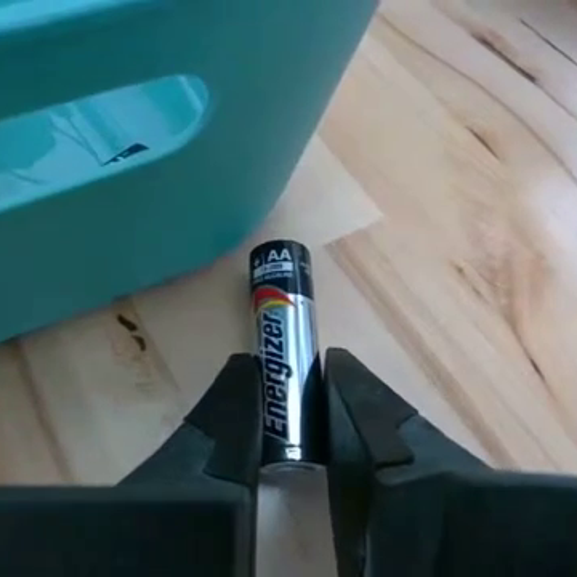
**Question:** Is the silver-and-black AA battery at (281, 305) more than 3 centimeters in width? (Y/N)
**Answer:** N

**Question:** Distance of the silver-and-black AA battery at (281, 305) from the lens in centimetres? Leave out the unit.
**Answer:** 10.5

